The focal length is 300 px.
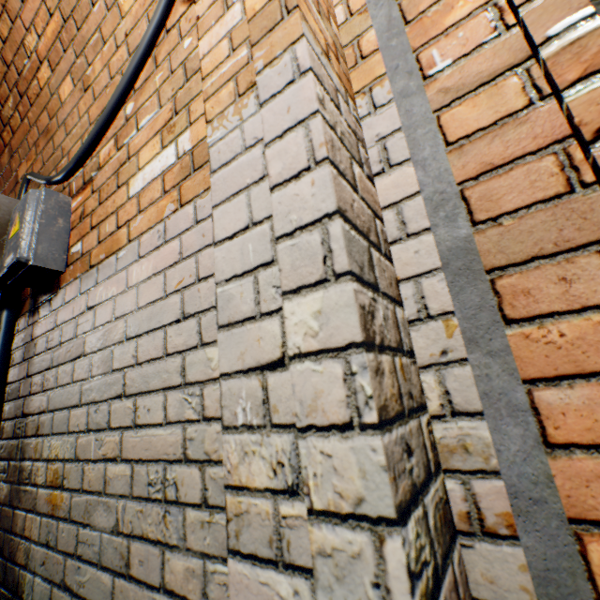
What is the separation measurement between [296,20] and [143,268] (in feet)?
2.71

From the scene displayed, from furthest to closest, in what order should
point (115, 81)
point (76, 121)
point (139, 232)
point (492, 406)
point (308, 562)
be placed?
point (76, 121) → point (115, 81) → point (139, 232) → point (492, 406) → point (308, 562)

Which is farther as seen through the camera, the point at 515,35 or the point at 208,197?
the point at 208,197

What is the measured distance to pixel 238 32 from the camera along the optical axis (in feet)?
2.44

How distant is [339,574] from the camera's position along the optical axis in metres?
0.34

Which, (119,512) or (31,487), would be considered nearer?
(119,512)

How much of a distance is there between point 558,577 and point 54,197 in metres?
2.04

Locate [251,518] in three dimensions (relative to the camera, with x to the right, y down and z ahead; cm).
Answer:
(-8, 36, 49)

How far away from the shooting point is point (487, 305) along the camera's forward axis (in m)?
0.51

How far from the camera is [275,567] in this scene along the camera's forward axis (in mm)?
450

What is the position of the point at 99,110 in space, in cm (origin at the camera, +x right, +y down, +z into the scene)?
(-94, -89, 141)

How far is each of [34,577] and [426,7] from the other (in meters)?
2.17

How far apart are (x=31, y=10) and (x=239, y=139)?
194 cm

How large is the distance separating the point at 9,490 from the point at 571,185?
2.24 meters

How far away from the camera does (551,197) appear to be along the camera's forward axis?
0.52 meters

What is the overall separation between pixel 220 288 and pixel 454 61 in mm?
722

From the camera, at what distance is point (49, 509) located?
112 cm

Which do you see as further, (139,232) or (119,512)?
(139,232)

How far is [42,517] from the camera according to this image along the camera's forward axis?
1.13m

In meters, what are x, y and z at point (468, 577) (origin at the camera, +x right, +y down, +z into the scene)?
(0.26, 0.44, 0.47)

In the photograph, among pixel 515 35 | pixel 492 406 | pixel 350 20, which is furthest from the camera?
pixel 350 20

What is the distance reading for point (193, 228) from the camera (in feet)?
2.98

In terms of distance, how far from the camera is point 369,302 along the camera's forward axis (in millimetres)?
438
